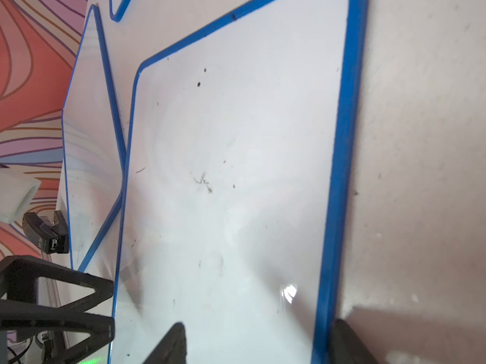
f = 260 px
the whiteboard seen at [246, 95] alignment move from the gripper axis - Left: 0.4 in; up: 2.6 in.
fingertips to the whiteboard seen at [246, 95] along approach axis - 3.3 in.
